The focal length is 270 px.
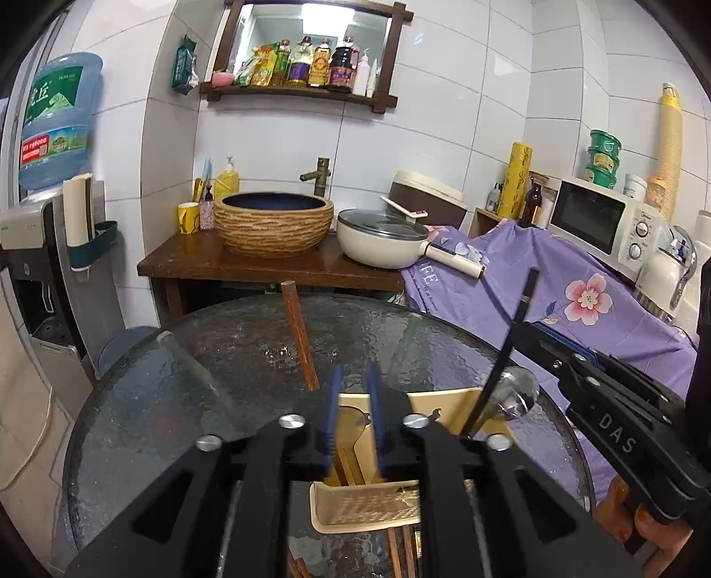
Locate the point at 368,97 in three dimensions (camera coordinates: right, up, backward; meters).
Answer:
(0.051, 0.754, -0.816)

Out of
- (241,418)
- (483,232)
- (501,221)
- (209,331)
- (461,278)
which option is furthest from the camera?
(483,232)

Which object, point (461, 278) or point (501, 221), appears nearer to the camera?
point (461, 278)

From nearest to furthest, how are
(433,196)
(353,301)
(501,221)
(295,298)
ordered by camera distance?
(295,298)
(353,301)
(433,196)
(501,221)

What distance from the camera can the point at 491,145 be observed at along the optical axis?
1.025m

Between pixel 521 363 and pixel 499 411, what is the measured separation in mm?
556

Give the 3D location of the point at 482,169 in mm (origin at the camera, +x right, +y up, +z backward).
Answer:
(604, 613, -1082)

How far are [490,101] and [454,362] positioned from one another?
121.6 cm

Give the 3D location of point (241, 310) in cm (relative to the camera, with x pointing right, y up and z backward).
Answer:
(-22.7, -2.2, -51.2)

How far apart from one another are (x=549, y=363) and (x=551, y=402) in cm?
41.9

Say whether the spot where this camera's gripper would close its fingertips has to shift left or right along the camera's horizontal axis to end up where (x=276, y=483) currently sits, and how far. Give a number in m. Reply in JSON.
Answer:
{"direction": "left", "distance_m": 0.017}

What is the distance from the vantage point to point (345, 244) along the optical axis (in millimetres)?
775

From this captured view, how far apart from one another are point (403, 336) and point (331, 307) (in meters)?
0.163

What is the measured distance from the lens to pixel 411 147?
39.48 inches

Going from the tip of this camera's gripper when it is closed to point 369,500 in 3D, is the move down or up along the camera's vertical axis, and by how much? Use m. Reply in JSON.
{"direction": "down", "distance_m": 0.093}

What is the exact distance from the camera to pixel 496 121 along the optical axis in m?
0.962

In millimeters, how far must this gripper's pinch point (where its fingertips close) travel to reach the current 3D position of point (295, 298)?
49

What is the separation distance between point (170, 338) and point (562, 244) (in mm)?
1130

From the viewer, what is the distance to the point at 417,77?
2.746 ft

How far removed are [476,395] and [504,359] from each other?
0.044m

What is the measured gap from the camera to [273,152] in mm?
930

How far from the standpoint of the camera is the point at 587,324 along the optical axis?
1.799 ft

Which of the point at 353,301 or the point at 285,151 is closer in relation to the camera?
the point at 353,301

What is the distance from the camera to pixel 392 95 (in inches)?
34.47

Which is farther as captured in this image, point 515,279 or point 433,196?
point 433,196

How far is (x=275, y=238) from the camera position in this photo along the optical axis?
0.687m

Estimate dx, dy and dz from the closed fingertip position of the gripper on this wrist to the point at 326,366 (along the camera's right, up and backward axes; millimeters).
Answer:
(-44, -72, -291)
